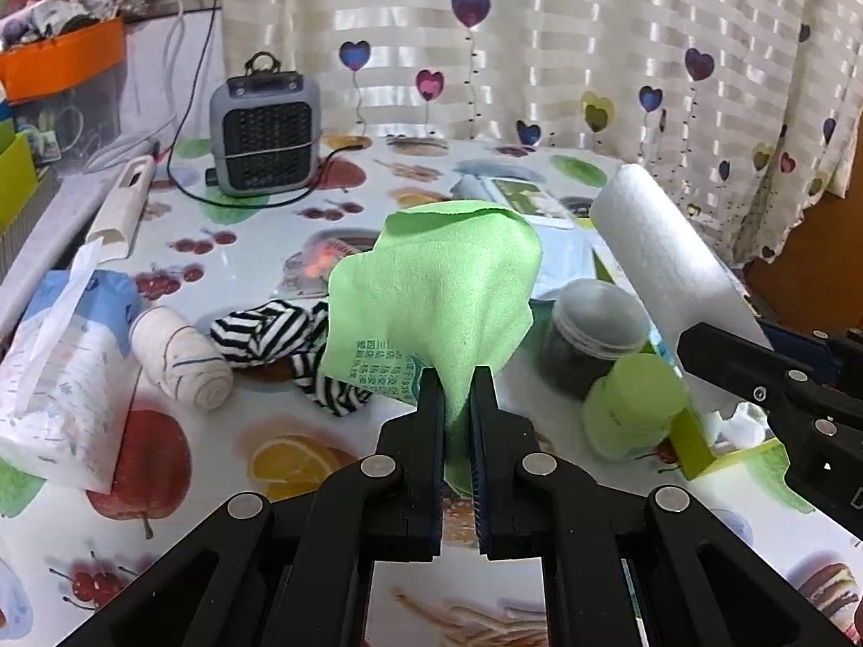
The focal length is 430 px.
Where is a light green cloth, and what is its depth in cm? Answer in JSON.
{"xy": [442, 288], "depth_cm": 12.3}
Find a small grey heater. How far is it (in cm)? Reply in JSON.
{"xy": [264, 115], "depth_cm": 37.8}
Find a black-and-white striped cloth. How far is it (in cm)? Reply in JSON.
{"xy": [271, 332], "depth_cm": 26.1}
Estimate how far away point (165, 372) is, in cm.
20.9
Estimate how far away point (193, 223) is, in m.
0.39
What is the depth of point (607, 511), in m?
0.06
